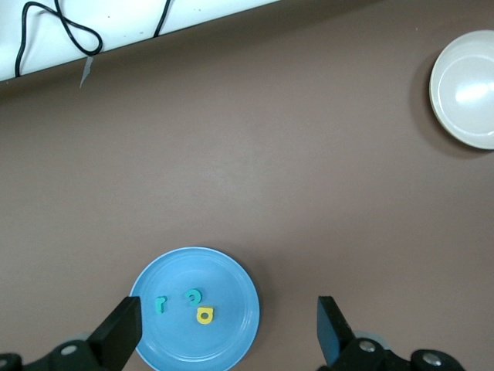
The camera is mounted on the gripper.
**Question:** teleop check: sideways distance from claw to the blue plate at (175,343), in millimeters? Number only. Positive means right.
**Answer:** -105

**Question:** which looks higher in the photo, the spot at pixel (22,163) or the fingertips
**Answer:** the spot at pixel (22,163)

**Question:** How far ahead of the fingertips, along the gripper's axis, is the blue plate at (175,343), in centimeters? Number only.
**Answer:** 28.0

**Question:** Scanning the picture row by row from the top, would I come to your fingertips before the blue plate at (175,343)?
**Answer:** yes

